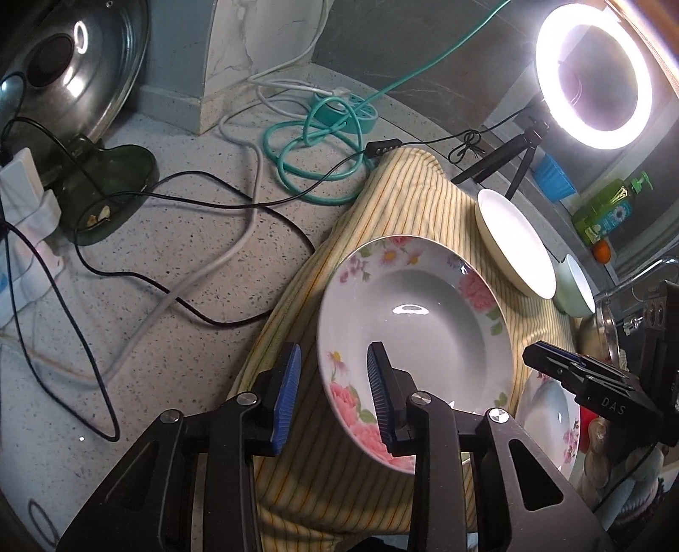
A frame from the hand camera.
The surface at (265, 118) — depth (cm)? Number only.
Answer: 30.7
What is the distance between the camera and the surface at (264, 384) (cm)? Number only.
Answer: 8.5
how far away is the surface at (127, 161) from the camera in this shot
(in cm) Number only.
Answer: 18.8
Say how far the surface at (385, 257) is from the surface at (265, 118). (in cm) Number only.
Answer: 28.0
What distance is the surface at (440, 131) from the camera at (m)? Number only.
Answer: 0.401
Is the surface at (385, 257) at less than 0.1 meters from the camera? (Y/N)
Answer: N
